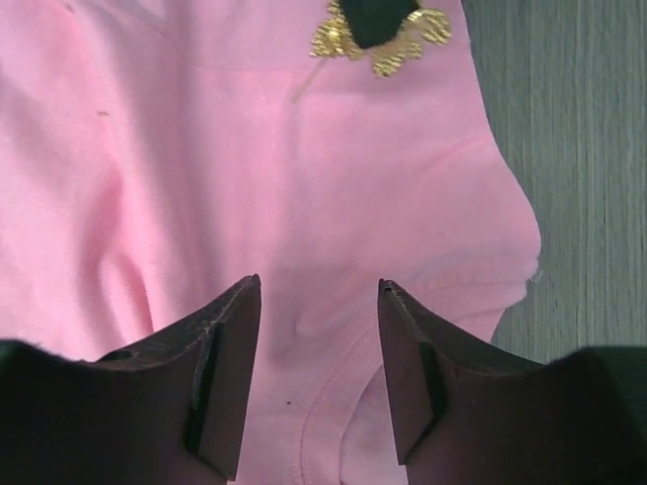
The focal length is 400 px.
### From the viewpoint of the camera, is the cloth at (167, 174) to the right or left of the gold brooch at (428, 24)?
left

### Ignoring left and right, is the gold brooch at (428, 24) up or down from the cloth at (167, 174) in the picture?
up

### Is it true that advancing the gripper 0.74 inches would make its fingertips overshoot the gold brooch at (428, 24)?
no

